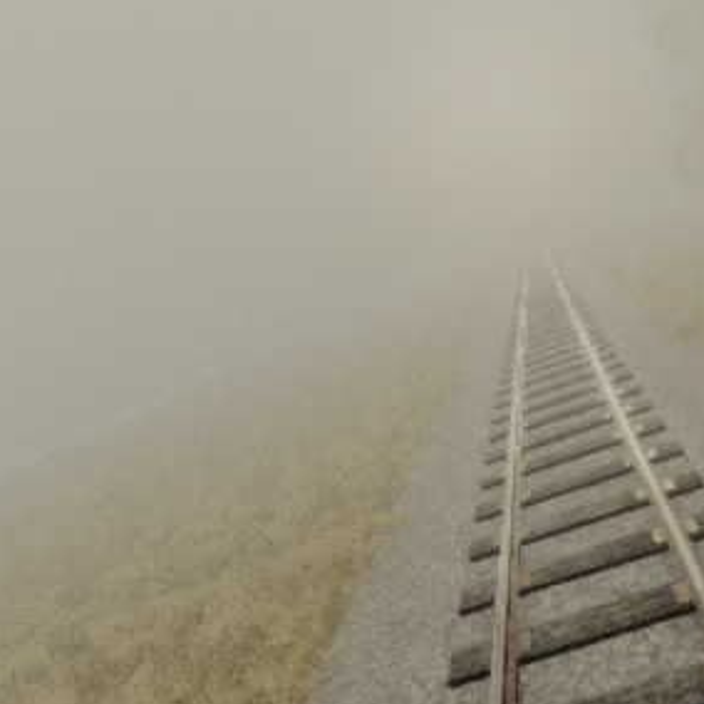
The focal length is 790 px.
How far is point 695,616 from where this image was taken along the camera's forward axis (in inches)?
228

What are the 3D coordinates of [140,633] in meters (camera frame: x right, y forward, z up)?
(-2.48, 10.75, -3.31)

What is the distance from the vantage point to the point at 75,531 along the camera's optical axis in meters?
21.2

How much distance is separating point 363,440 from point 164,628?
24.0 feet

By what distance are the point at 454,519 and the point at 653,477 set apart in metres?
2.83

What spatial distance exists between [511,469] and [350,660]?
320cm

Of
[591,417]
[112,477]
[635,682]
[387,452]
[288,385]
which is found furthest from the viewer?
[288,385]

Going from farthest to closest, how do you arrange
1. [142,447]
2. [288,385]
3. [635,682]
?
1. [288,385]
2. [142,447]
3. [635,682]

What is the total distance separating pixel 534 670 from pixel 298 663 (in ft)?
9.07

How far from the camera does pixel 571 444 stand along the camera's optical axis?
35.5 feet

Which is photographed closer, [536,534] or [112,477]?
[536,534]

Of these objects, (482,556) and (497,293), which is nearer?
(482,556)

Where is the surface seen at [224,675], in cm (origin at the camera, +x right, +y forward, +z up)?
(-124, 912, -327)

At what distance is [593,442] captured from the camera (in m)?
10.3

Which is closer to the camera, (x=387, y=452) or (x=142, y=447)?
(x=387, y=452)

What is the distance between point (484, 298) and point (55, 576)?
88.0 ft

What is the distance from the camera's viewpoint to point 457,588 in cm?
797

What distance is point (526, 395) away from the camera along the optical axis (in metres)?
14.5

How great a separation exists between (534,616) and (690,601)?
138 centimetres

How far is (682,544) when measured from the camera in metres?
6.36

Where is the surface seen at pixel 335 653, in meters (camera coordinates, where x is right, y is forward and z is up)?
(-0.09, 8.26, -2.82)

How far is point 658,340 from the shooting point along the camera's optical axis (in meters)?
15.7

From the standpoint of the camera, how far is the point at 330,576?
10.8 meters
